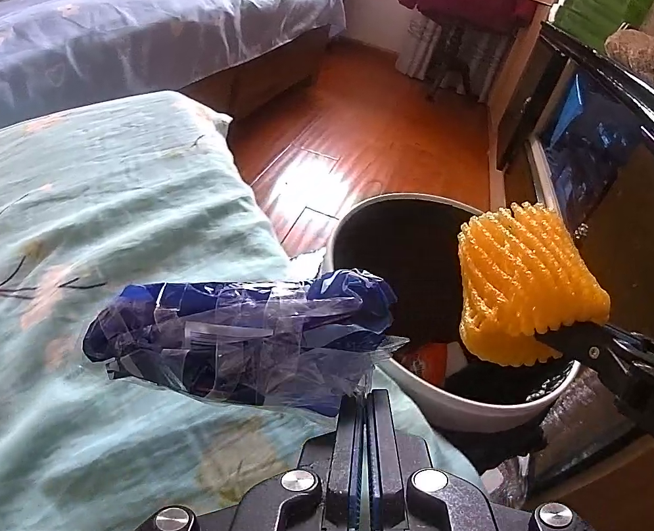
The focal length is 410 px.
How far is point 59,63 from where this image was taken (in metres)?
0.454

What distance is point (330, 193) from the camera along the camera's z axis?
1.141 m

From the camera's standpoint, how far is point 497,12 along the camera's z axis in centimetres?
154.0

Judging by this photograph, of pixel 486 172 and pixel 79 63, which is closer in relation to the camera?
pixel 79 63

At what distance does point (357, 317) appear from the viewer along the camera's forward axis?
113 millimetres

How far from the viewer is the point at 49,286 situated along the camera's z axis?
0.178 m

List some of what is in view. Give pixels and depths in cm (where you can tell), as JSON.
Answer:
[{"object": "yellow foam net", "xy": [524, 282]}, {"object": "green bedspread", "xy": [50, 236], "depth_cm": 20.0}, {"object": "white bin", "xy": [484, 407], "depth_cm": 19.5}, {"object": "blue wrapper", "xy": [241, 342], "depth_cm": 11.2}]

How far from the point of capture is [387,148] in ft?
4.666

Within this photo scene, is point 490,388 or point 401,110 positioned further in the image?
point 401,110

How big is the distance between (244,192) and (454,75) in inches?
89.21

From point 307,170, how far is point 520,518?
1.187 metres

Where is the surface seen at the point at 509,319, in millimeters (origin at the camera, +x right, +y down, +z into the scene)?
(71, 20, 147)

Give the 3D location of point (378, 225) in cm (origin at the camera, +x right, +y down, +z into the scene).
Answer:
(4.1, -3.3, 32.5)

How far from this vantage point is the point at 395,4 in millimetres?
2079

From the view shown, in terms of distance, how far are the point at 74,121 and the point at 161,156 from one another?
0.396ft

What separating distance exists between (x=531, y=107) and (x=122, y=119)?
1095mm

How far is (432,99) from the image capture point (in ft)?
6.397

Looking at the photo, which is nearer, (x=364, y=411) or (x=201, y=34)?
(x=364, y=411)
